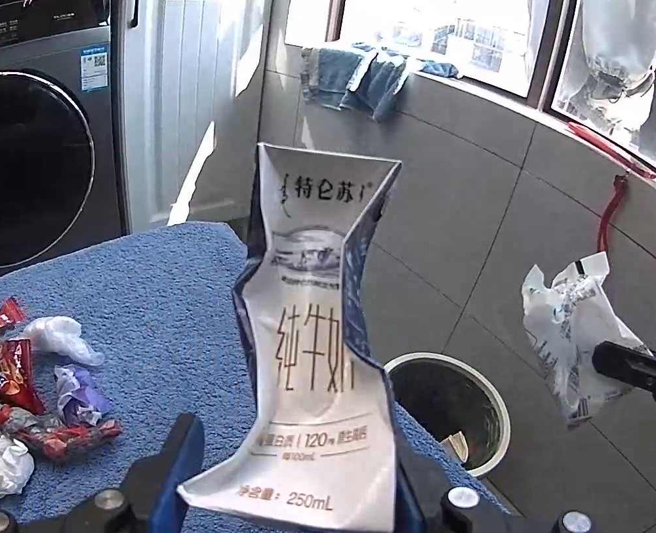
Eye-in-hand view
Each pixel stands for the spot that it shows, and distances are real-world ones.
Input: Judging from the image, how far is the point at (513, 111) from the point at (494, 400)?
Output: 0.489 m
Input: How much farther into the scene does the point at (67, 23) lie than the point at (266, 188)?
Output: 0.487 m
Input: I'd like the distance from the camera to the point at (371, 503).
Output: 0.077 m
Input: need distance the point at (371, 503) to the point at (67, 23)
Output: 0.984 m
